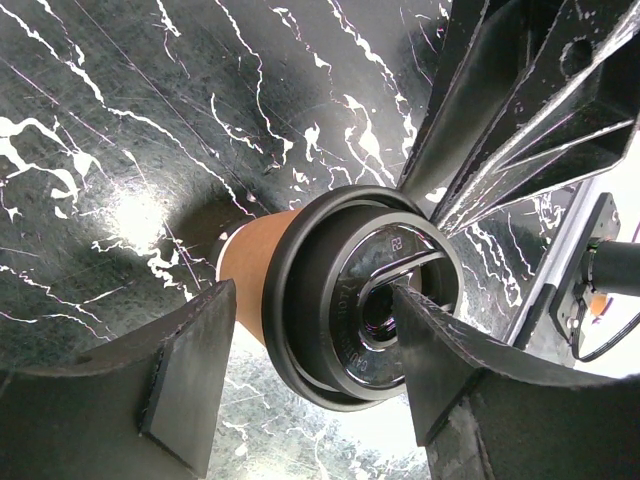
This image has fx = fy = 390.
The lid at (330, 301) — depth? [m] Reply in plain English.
I'd estimate 0.126 metres.
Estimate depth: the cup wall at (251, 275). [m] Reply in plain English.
Somewhere near 0.161 metres.
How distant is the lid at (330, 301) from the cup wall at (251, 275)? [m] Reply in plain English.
About 0.048 metres, straight-line.
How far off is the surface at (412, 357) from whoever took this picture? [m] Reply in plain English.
It's 0.122 metres away.
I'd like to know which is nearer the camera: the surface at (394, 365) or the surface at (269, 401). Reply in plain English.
The surface at (394, 365) is closest.
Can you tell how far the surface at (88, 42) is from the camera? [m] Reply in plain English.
About 0.170 metres from the camera.
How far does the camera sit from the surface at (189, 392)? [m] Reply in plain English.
Approximately 0.095 metres.
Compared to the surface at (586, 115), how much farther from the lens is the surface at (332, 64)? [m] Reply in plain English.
The surface at (332, 64) is 0.106 metres farther back.
